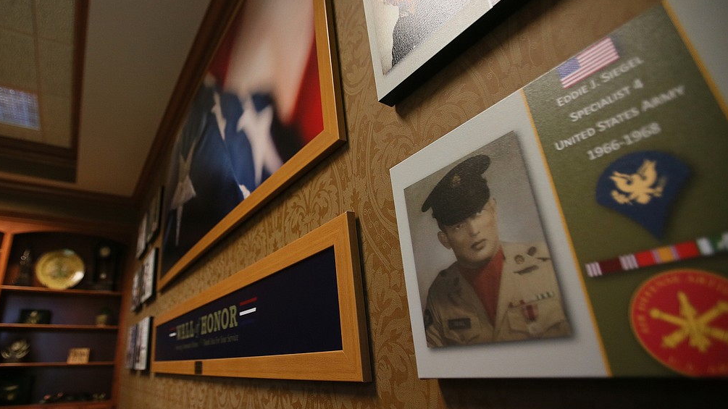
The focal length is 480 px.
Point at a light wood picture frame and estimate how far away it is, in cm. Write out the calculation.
Position in the image: (274, 316)
Edges: (153, 359), (361, 286)
Apparent size = √((361 − 153)² + (359 − 286)²) = 220 px
Actual size ≈ 60.2 cm
Distance from the camera = focal length × actual size / apparent size = 480 × 60.2 / 220 = 131.3 cm
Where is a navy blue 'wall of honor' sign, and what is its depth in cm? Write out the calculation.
Position in the image: (261, 318)
Edges: (156, 350), (335, 295)
Apparent size = √((335 − 156)² + (350 − 295)²) = 187 px
Actual size ≈ 52.9 cm
Distance from the camera = focal length × actual size / apparent size = 480 × 52.9 / 187 = 135.8 cm
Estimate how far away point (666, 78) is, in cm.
62.3
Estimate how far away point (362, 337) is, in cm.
100.1
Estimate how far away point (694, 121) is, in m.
0.60
